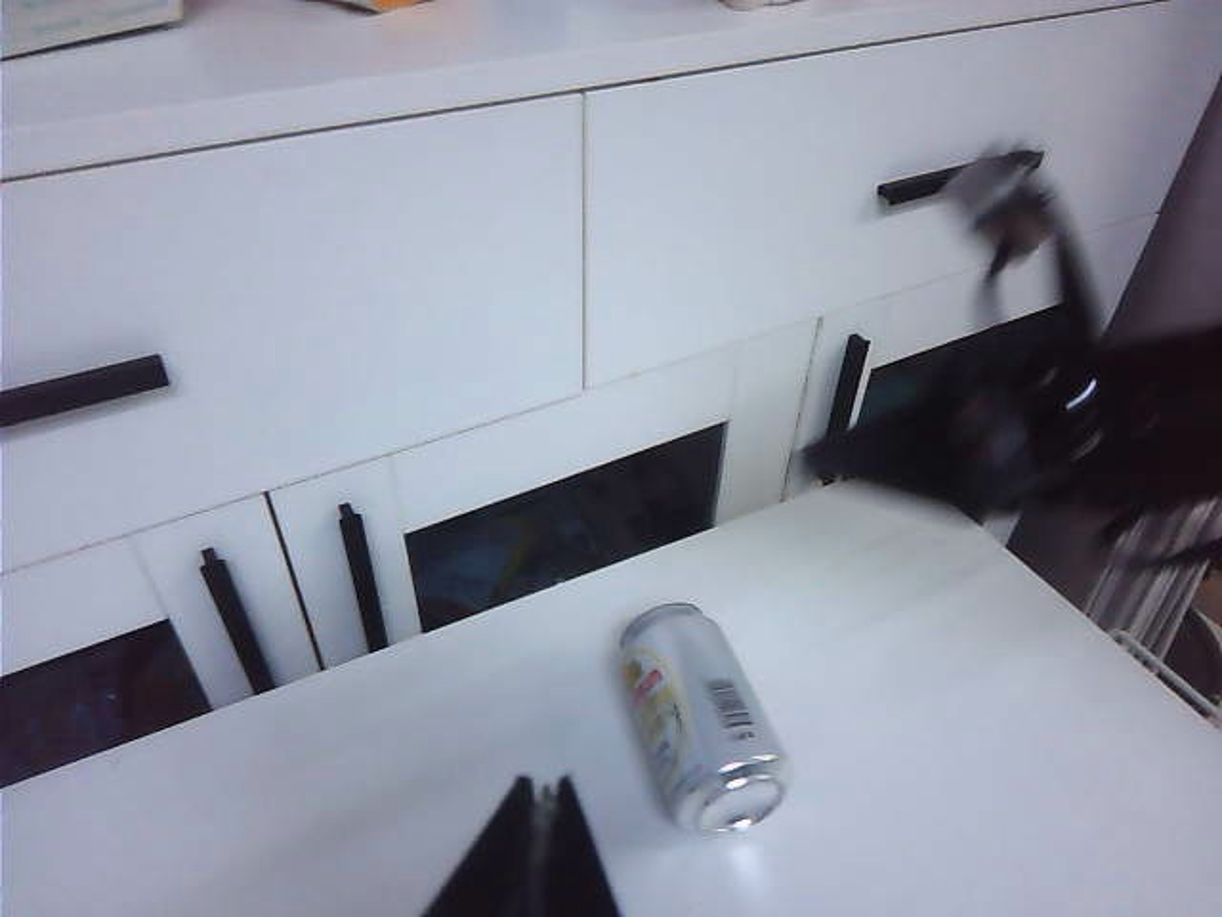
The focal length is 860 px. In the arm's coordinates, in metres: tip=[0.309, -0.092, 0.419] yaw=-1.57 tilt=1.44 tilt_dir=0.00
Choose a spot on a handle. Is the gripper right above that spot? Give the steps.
Handle: pixel (41, 400)
Where the gripper would land: below the picture
Gap right in the picture ≈ -0.250 m
Gap up in the picture ≈ 0.267 m
Picture right, in the arm's axes = (cos(yaw), sin(yaw)) = (cos(-1.57), sin(-1.57)) = (0.001, -1.000)
Picture up, in the arm's axes = (-sin(yaw), cos(yaw)) = (1.000, 0.001)
Move = gap right × picture right + gap up × picture up = -0.250 × (0.001, -1.000) + 0.267 × (1.000, 0.001) = (0.267, 0.250) m
New position = tip + move = (0.309, -0.092) + (0.267, 0.250) = (0.576, 0.158) m
Distance to move = √(0.267² + 0.250²) = 0.366 m
Lined up (within 0.02 m)? 0.366 ≥ 0.02, so no
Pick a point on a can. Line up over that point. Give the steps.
Can: pixel (715, 753)
Where the gripper would land: below the picture
Gap right in the picture ≈ 0.053 m
Gap up in the picture ≈ 0.207 m
Picture right, in the arm's axes = (cos(yaw), sin(yaw)) = (cos(-1.57), sin(-1.57)) = (0.001, -1.000)
Picture up, in the arm's axes = (-sin(yaw), cos(yaw)) = (1.000, 0.001)
Move = gap right × picture right + gap up × picture up = 0.053 × (0.001, -1.000) + 0.207 × (1.000, 0.001) = (0.207, -0.053) m
New position = tip + move = (0.309, -0.092) + (0.207, -0.053) = (0.516, -0.145) m
Distance to move = √(0.207² + (-0.053)²) = 0.214 m
Lined up to begin with (within 0.02 m)? 0.214 ≥ 0.02, so no
